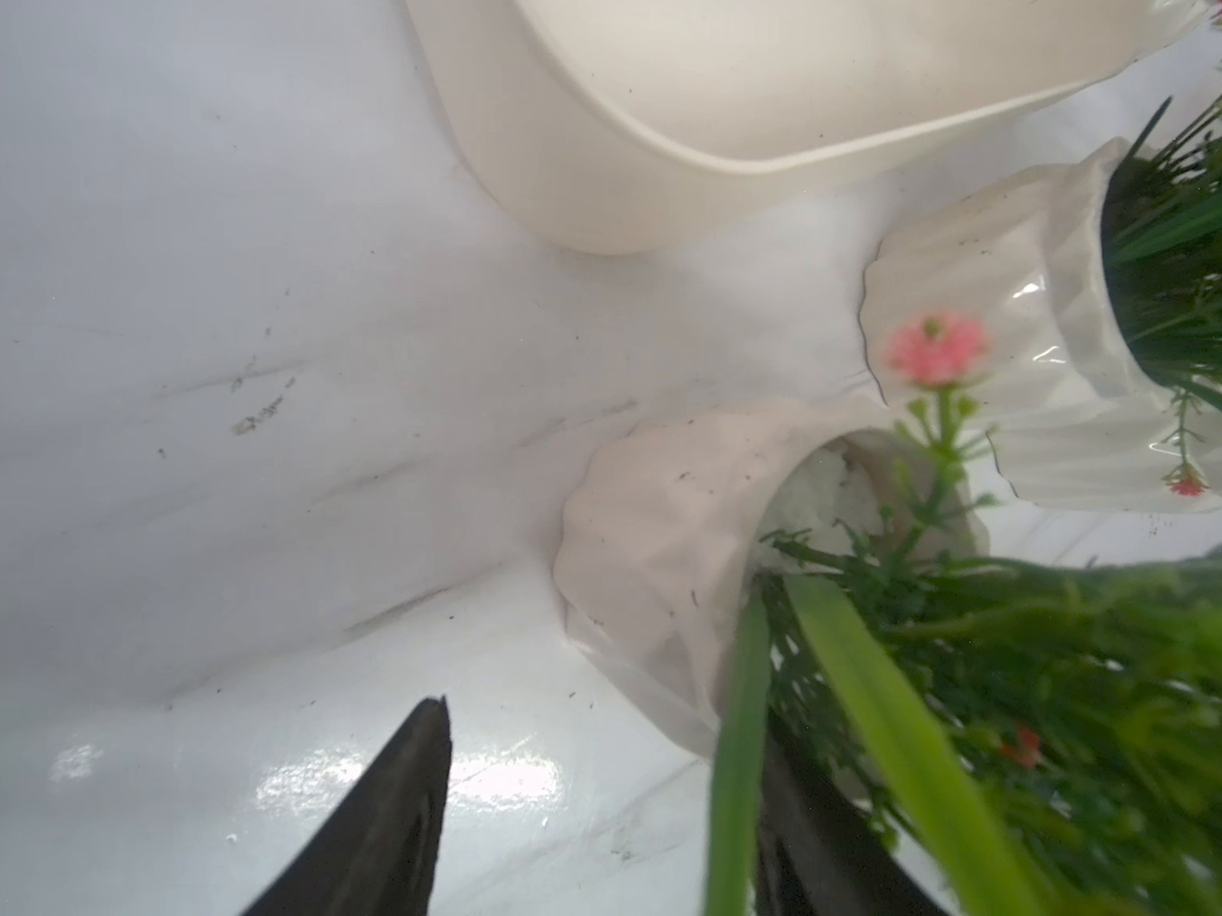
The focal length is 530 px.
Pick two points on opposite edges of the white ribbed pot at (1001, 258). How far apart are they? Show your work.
Real size ≈ 14.7 cm
Edges: (969, 198), (1127, 509)
Size in the image = sqrt((1127 - 969)^2 + (509 - 198)^2) = 349 px
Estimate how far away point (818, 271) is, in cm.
22.2
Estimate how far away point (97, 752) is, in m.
0.122
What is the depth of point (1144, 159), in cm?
17.3
